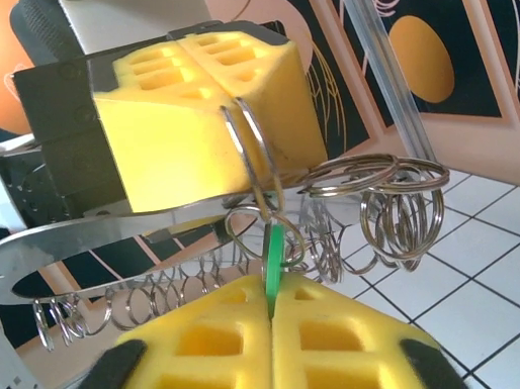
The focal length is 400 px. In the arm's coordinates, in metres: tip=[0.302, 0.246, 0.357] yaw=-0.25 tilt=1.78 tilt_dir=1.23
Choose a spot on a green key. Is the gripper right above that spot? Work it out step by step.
Green key: pixel (272, 271)
Where the gripper would land: (271, 298)
Offset right in the picture ≈ 0.005 m
Offset up in the picture ≈ -0.008 m (measured parallel to the ground, though from here the point appears above the landing spot)
Picture right, in the arm's axes = (cos(yaw), sin(yaw)) = (cos(-0.25), sin(-0.25)) = (0.969, -0.247)
Picture up, in the arm's axes = (-sin(yaw), cos(yaw)) = (0.247, 0.969)
Move = offset right * picture right + offset up * picture up = 0.005 * (0.969, -0.247) + (-0.008) * (0.247, 0.969) = (0.003, -0.009) m
Target = tip + move = (0.302, 0.246) + (0.003, -0.009) = (0.305, 0.237) m
Distance to move = sqrt(0.003^2 + (-0.009)^2) = 0.009 m
Lined up (within 0.02 m)? 0.009 < 0.02, so yes
